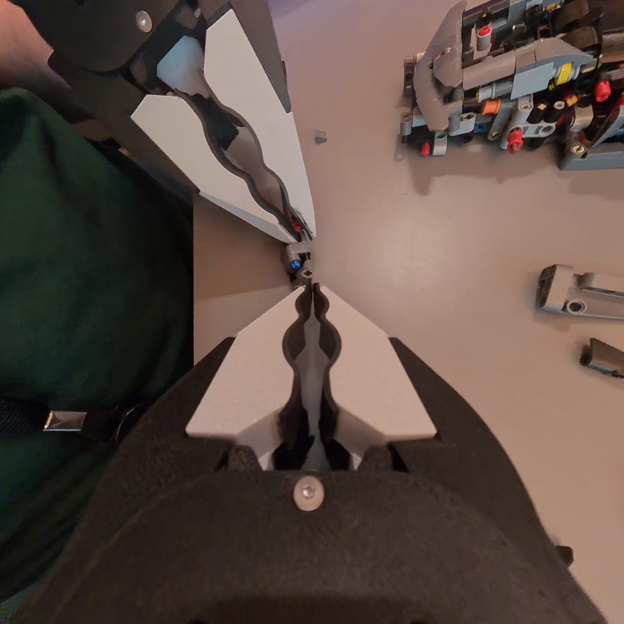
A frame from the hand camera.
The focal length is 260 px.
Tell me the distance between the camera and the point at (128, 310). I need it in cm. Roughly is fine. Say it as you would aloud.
Sixteen centimetres

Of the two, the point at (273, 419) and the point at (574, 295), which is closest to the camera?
The point at (273, 419)

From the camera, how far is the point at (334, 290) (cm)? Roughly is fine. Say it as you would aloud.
Seventeen centimetres

